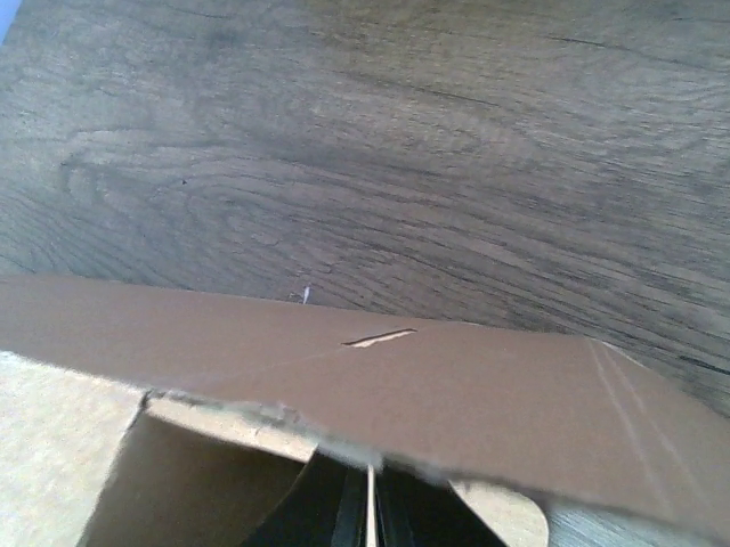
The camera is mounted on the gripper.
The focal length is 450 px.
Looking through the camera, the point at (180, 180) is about 33.4 centimetres away.
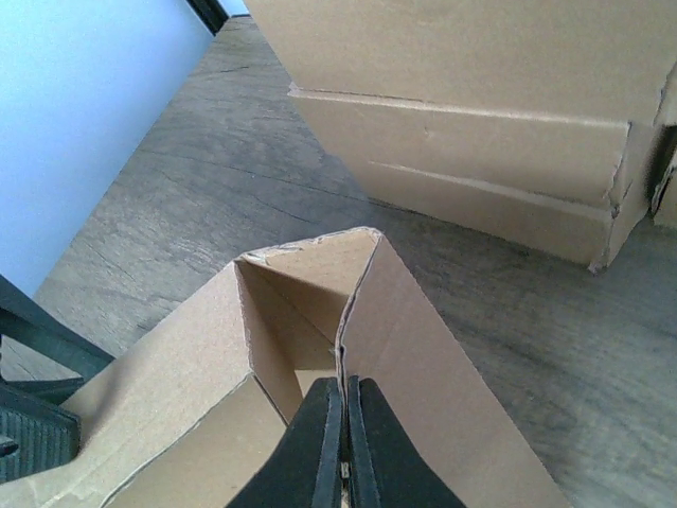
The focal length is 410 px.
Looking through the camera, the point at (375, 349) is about 10.1 centimetres away.
